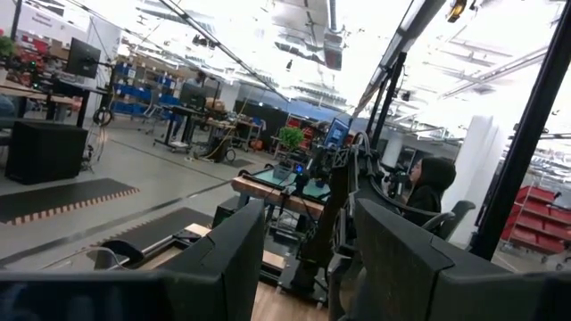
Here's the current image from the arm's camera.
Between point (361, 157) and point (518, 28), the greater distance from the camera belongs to point (518, 28).
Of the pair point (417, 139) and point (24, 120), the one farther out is point (417, 139).
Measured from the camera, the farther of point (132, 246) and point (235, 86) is point (235, 86).
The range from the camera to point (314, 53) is 17 ft.
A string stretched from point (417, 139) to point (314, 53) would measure 8 ft.
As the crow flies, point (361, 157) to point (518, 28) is 12 ft.
